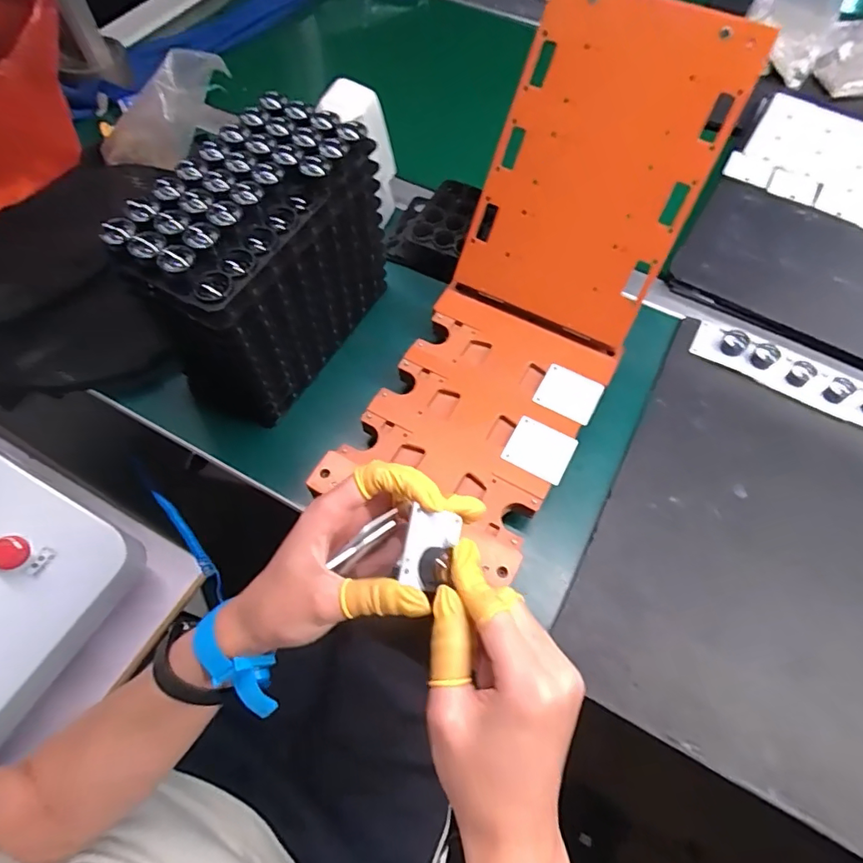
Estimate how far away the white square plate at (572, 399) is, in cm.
44.3
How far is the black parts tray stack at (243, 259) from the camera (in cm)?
43.0
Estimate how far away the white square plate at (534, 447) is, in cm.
42.1
